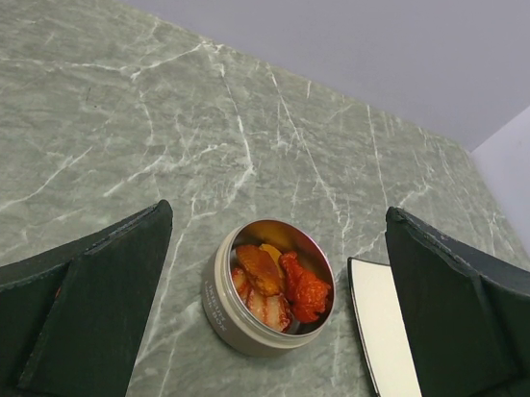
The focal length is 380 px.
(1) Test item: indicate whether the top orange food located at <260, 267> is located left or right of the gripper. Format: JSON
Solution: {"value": "left"}
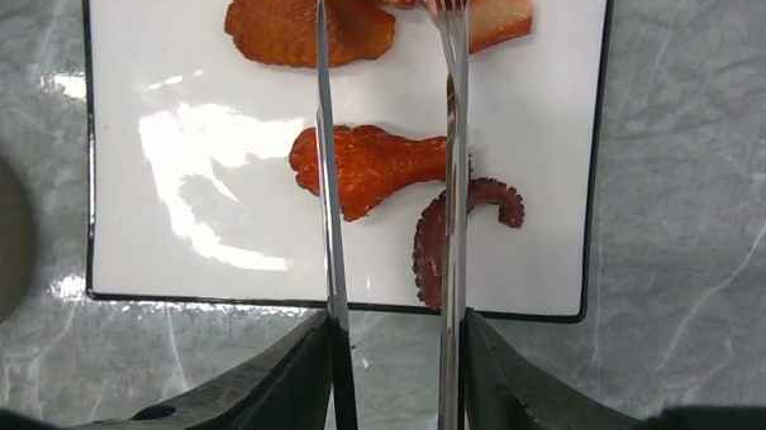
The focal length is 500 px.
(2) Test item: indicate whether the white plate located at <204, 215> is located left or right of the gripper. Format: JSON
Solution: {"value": "left"}
